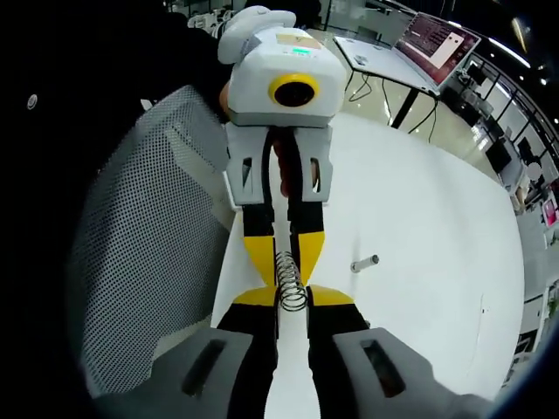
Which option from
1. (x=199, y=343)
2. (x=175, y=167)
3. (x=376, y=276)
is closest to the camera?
(x=199, y=343)

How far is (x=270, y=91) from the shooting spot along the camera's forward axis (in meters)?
0.09

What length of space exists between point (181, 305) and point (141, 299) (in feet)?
0.21

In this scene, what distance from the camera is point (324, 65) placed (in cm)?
7.2

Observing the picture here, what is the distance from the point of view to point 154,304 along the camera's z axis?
150mm

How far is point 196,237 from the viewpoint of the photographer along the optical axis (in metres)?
0.22

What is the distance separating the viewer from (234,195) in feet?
0.42

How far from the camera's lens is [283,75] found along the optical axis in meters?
0.07

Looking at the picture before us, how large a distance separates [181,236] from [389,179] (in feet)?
1.20

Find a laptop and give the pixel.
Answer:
(437, 38)

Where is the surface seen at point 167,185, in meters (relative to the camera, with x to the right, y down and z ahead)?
(-0.133, -0.025, 0.176)

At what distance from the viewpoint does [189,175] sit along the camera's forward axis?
0.672 feet

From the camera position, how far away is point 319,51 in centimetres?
7.1

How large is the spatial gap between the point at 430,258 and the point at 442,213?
0.12 m

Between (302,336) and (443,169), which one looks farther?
(443,169)

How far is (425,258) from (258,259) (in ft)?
0.98

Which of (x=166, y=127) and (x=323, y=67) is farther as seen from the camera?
(x=166, y=127)

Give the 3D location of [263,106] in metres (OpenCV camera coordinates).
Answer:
(-0.014, -0.061, 0.098)
